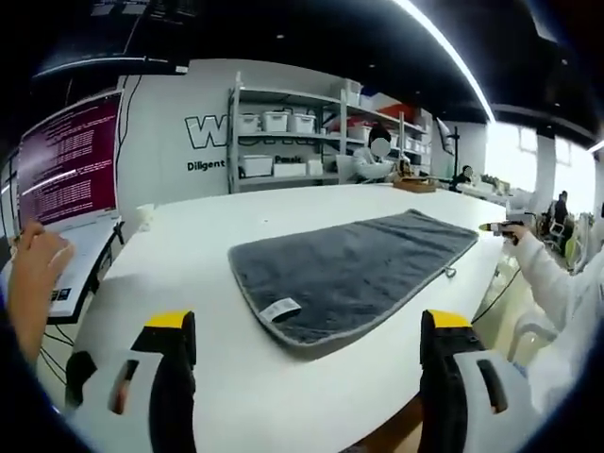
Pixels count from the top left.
1. i need the depth for the spot at pixel column 174, row 142
201 centimeters.
2. Does the camera see the spot at pixel column 261, row 73 at a greater distance than the spot at pixel column 475, row 252? Return a boolean.
True
3. How much more depth does the spot at pixel column 306, row 72 have than the spot at pixel column 302, row 350?
240 centimeters.
4. Is the spot at pixel column 214, row 153 more in the foreground than the spot at pixel column 449, row 273? Return a boolean.
False
5. The spot at pixel column 306, row 72 is how far from the spot at pixel column 475, row 252?
347 centimeters.
6. If you measured straight from the spot at pixel column 302, row 350 to the spot at pixel column 449, row 273 with a ruler, what would you get?
34 centimeters.
